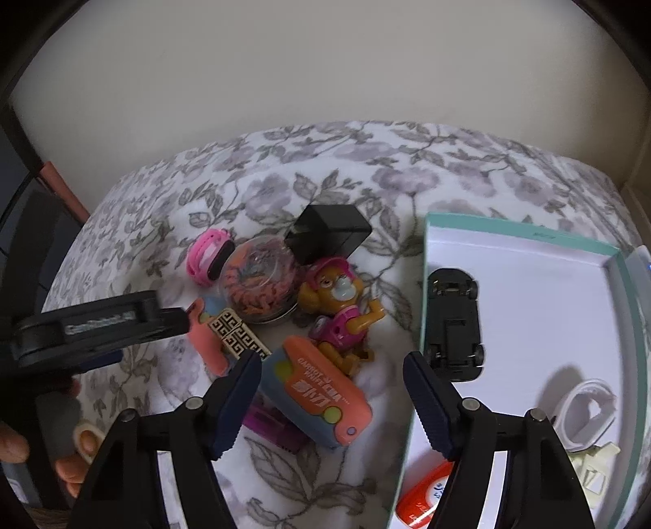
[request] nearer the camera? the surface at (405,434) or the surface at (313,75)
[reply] The surface at (405,434)
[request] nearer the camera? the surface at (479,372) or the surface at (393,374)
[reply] The surface at (479,372)
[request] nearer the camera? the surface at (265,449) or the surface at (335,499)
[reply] The surface at (335,499)
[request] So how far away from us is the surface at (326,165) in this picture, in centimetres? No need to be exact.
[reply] 27 cm
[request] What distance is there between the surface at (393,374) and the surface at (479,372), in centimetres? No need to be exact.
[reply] 6 cm
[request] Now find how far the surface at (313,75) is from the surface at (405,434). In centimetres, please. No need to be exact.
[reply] 45 cm
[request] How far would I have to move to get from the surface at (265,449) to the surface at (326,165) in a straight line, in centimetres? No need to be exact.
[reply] 28 cm
